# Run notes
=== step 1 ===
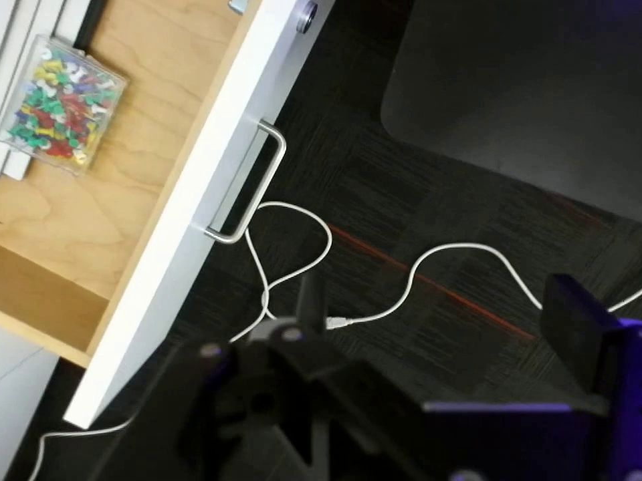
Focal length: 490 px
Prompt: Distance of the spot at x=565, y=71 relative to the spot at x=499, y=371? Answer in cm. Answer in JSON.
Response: {"answer_cm": 100.9}

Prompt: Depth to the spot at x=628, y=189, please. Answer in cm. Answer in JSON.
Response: {"answer_cm": 33.6}

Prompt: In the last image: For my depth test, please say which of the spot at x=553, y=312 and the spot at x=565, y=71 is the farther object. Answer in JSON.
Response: {"answer": "spot at x=565, y=71"}

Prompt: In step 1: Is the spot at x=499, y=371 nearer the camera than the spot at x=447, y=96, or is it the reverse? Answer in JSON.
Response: {"answer": "spot at x=447, y=96"}

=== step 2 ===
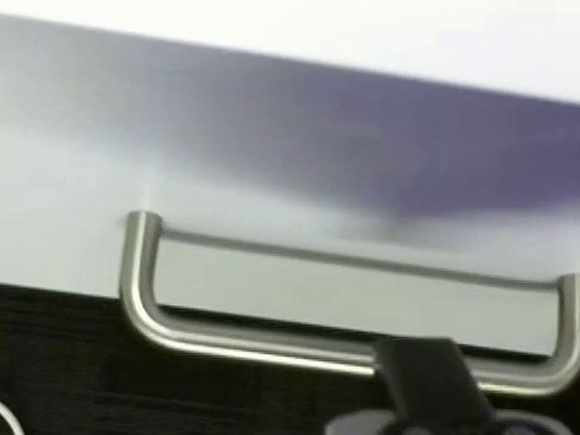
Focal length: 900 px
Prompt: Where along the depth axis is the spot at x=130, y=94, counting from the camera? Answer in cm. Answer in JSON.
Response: {"answer_cm": 14.7}

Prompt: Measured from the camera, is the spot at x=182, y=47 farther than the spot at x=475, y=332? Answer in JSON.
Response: {"answer": false}

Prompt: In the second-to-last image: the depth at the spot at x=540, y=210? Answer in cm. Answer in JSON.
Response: {"answer_cm": 108.1}

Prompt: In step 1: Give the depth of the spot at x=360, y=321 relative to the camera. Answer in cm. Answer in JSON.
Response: {"answer_cm": 118.2}

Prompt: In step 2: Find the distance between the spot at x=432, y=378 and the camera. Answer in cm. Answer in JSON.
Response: {"answer_cm": 14.9}

